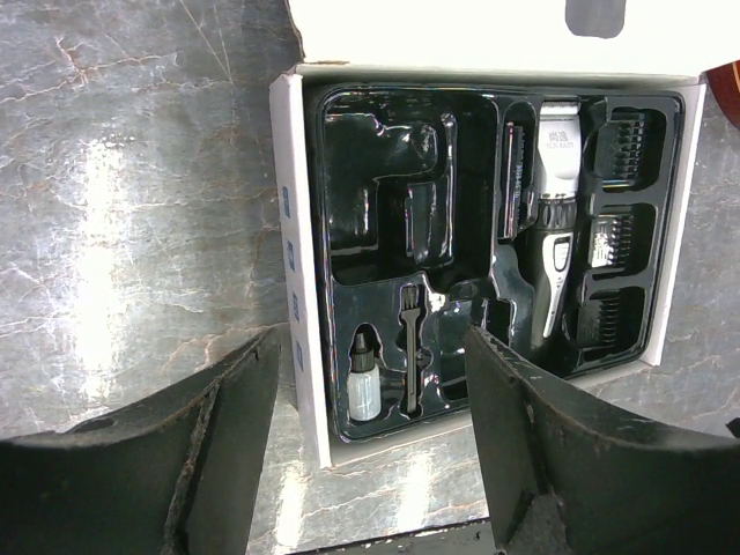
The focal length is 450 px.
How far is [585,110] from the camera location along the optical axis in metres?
0.283

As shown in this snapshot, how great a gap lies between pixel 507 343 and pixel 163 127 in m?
0.237

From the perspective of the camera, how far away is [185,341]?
264 mm

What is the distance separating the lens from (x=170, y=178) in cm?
23.9

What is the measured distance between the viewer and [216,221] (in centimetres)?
25.4

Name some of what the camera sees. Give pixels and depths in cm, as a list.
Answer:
- clipper (554,231): 28.7 cm
- black tray (382,174): 27.5 cm

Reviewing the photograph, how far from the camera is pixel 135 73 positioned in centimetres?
22.1

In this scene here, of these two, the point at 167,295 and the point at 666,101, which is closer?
the point at 167,295

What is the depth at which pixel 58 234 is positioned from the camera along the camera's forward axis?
22.6 cm

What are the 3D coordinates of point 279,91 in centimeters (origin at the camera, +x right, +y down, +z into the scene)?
(-4.5, -8.7, 21.1)

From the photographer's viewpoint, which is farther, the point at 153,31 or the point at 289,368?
the point at 289,368

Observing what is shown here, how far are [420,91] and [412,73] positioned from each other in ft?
0.042

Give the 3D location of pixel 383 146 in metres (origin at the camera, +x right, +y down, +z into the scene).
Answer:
(0.004, -0.079, 0.271)

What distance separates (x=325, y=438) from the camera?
0.247 m

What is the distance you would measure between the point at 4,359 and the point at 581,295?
1.125ft

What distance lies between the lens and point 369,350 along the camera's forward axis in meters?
0.254

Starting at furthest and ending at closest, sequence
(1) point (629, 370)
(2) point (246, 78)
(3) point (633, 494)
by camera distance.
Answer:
(1) point (629, 370) > (2) point (246, 78) > (3) point (633, 494)

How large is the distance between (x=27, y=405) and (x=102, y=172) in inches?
5.18
